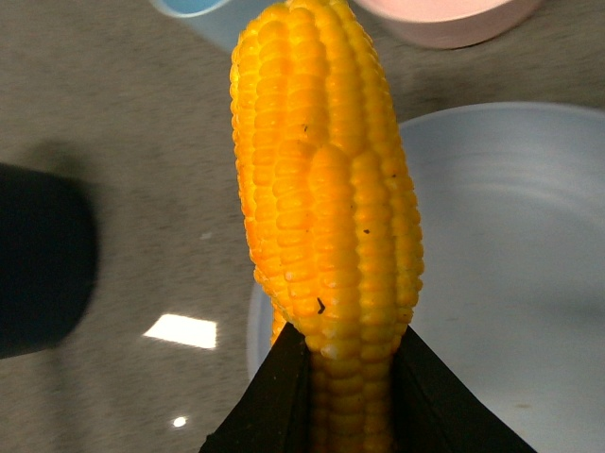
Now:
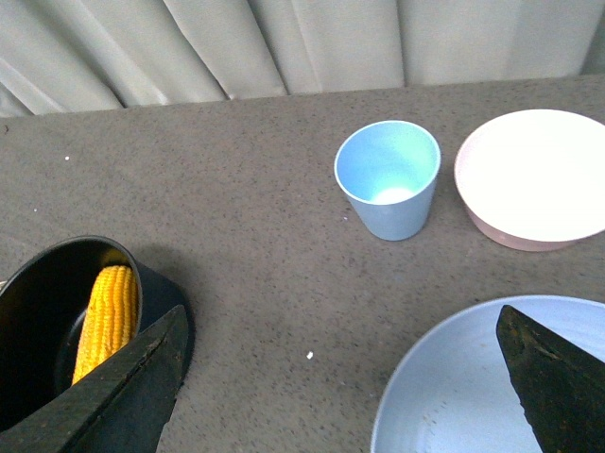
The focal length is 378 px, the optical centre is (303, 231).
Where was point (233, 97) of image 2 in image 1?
out of view
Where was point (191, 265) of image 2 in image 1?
[82, 155]
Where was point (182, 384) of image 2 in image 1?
[95, 285]
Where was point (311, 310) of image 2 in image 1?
[203, 183]
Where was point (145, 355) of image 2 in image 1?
on the gripper
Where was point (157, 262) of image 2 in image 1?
[50, 159]
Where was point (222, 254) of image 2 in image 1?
[108, 135]
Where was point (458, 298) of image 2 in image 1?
hidden
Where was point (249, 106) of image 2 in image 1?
out of view
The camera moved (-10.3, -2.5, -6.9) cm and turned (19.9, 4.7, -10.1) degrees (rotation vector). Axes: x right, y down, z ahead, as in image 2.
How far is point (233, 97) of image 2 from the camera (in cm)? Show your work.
Match in image 1: out of view, so can't triangulate
Depth by eye ~ 49.6 cm
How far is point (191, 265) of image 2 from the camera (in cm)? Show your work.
Match in image 1: (82, 155)
Lens distortion: small
Corrected for the turn = (82, 155) rotated by (-19.9, -4.7, 10.1) degrees = (51, 245)
Parallax in x = 51 - 191 = -140 px
Pixels from centre = 51 - 303 = -252 px
Depth = (focal length * move right - pixels from centre * move ahead) / parallax = (378 * (-10.3) - (-252) * (-6.9)) / (-140) = (-3893.4 - 1738.8) / (-140) = -5632.2 / (-140) = 40.2 cm
